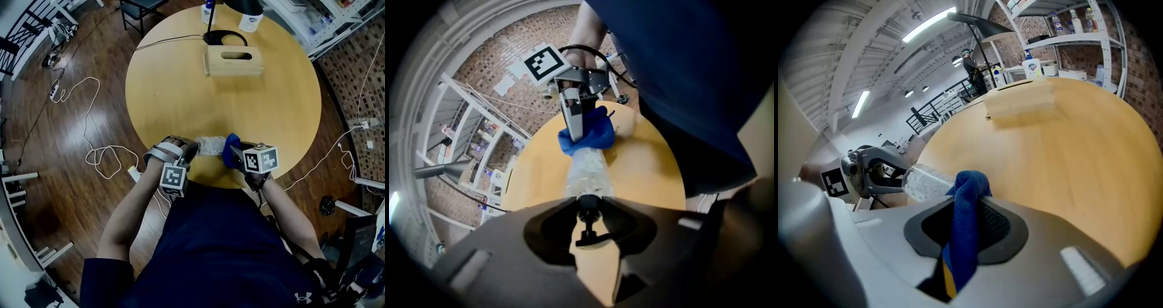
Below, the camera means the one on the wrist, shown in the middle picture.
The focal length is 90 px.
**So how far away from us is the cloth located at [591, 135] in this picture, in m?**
0.185 metres.

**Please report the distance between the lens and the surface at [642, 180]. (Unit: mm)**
151 millimetres.

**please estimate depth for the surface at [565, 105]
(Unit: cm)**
14.0 centimetres.

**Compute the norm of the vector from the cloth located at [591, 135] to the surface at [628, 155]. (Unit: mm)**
95 millimetres.

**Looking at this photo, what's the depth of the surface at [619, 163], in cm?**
19.4 centimetres.

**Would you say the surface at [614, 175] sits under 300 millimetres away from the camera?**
Yes.

